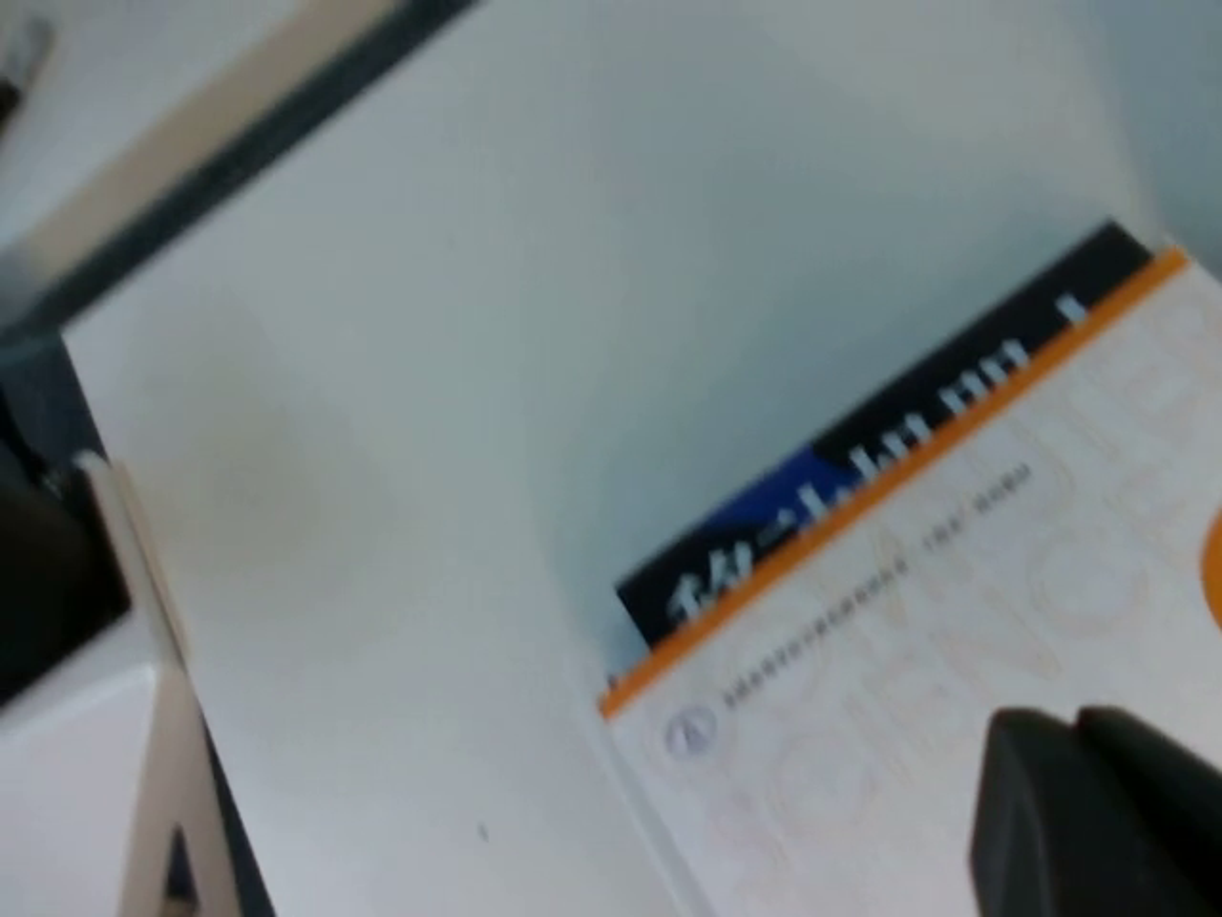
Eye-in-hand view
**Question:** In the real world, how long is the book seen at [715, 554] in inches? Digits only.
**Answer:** 6.8

